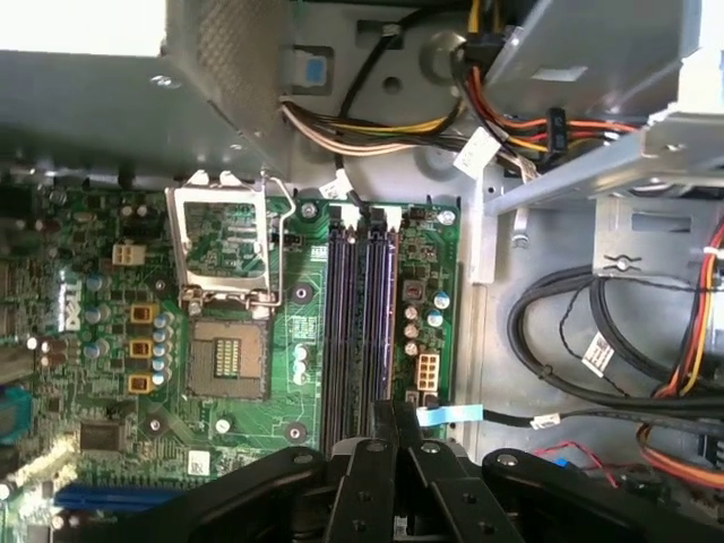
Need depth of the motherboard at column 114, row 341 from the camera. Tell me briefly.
23.5 cm or so.
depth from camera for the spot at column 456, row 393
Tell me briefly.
24.6 cm, roughly.
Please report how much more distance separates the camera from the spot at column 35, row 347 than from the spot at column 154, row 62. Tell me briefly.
About 13.9 cm further away.
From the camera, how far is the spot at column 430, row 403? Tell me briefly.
Around 22.3 cm.
